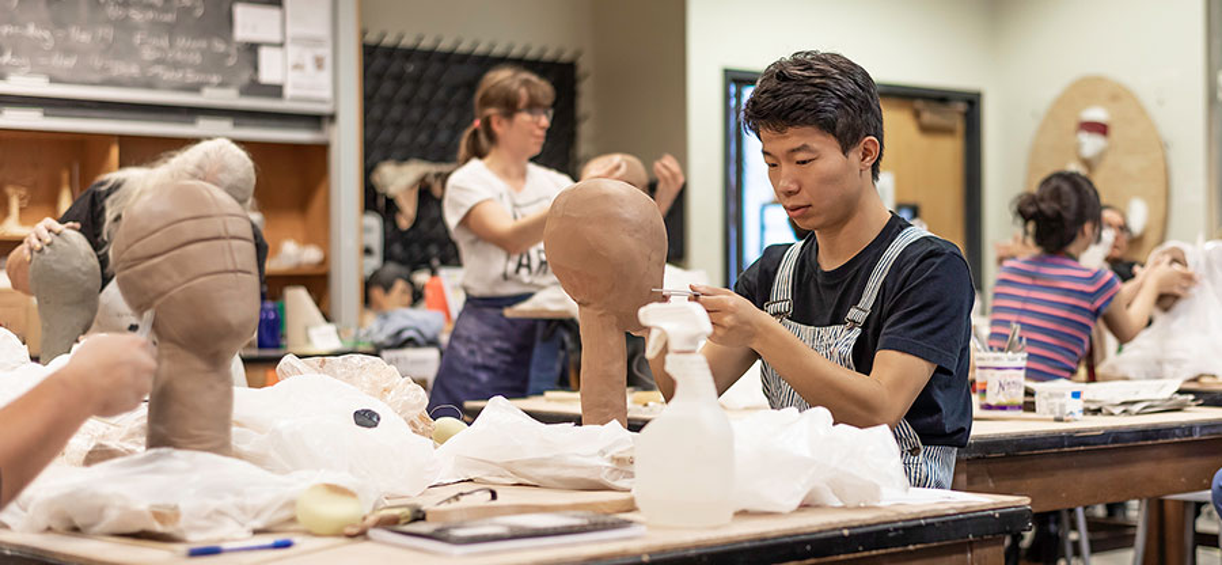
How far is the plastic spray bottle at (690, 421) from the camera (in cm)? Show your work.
Edges: (681, 301), (686, 528)
Actual size ≈ 23.1 cm
Apparent size = √((686 - 681)² + (528 - 301)²) = 227 px
Focal length ≈ 1300 px
Depth = focal length × actual size / apparent size = 1300 × 23.1 / 227 = 132.3 cm
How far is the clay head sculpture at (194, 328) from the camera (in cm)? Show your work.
Edges: (170, 181), (218, 454)
Actual size ≈ 29.2 cm
Apparent size = √((218 - 170)² + (454 - 181)²) = 277 px
Depth = focal length × actual size / apparent size = 1300 × 29.2 / 277 = 137.0 cm
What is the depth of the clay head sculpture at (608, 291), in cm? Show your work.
Edges: (578, 182), (627, 424)
Actual size ≈ 33.7 cm
Apparent size = √((627 - 578)² + (424 - 182)²) = 247 px
Depth = focal length × actual size / apparent size = 1300 × 33.7 / 247 = 177.4 cm
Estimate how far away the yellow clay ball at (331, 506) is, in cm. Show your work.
Edges: (294, 509), (367, 509)
Actual size ≈ 7.4 cm
Apparent size = 367 - 294 = 73 px
Depth = focal length × actual size / apparent size = 1300 × 7.4 / 73 = 131.8 cm
